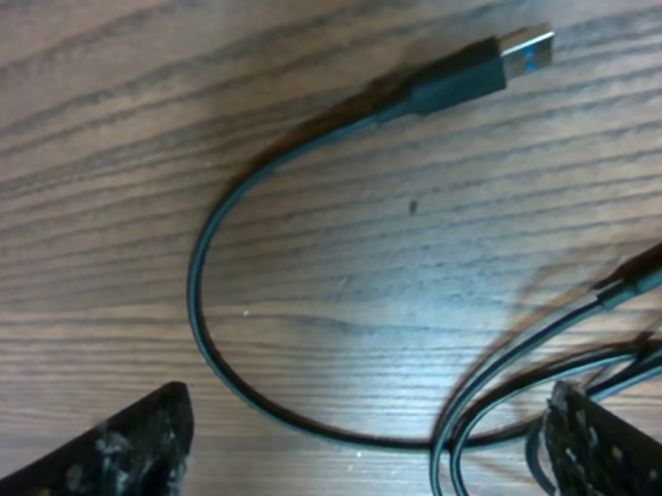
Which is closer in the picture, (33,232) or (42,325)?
(33,232)

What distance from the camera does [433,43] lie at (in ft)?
0.396

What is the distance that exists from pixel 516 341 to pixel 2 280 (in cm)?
19.9

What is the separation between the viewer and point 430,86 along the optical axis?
119 millimetres

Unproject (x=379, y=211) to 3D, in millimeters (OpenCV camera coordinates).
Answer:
(16, -12, 146)

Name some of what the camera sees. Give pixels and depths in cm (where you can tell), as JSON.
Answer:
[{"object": "curved strand", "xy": [195, 288]}, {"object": "USB plug", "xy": [475, 76], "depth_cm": 11.5}, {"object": "smaller plug", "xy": [661, 262], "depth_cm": 13.6}]

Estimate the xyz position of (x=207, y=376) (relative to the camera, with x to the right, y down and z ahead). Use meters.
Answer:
(-0.051, 0.054, 0.193)

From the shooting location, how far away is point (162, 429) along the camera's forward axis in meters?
0.087

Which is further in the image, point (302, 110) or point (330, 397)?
point (330, 397)

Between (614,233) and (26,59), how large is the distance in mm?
189

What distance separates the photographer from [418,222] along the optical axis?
0.478 feet

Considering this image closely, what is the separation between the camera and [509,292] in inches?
6.01

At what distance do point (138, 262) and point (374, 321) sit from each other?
0.293 feet

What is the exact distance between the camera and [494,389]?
0.174 meters

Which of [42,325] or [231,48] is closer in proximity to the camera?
[231,48]

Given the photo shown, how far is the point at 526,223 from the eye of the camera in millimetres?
140

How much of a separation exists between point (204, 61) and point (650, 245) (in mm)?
150

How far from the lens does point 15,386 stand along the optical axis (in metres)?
0.214
